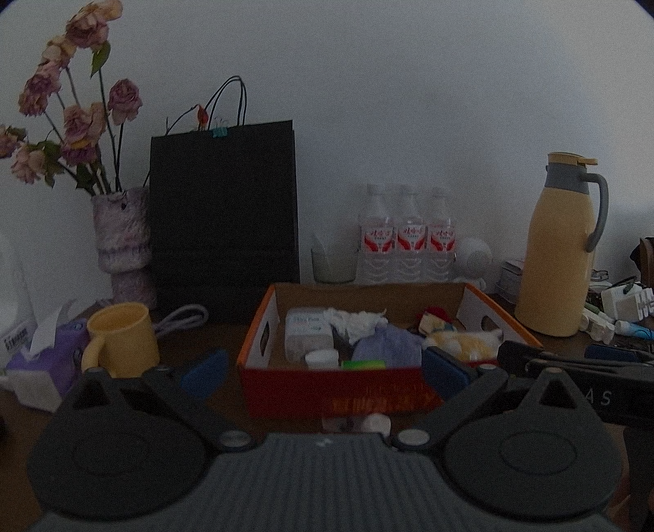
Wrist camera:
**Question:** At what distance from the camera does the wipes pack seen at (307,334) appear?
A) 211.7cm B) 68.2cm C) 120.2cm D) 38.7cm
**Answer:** D

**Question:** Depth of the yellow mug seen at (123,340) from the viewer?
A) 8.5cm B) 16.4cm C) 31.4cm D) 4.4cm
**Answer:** C

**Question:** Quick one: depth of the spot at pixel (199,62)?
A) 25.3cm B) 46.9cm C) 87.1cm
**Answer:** B

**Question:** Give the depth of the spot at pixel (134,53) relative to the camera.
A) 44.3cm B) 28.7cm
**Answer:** A

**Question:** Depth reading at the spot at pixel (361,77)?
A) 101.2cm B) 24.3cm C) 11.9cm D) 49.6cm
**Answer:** D

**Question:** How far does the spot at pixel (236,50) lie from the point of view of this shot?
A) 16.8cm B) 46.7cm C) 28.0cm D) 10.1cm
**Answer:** B

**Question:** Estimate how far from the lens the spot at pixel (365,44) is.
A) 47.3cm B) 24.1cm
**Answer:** A

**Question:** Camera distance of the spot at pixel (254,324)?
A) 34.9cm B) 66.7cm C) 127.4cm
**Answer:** A

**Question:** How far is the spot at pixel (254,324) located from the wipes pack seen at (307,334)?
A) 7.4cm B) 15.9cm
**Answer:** A

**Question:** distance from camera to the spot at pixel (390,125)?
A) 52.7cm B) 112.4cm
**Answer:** A

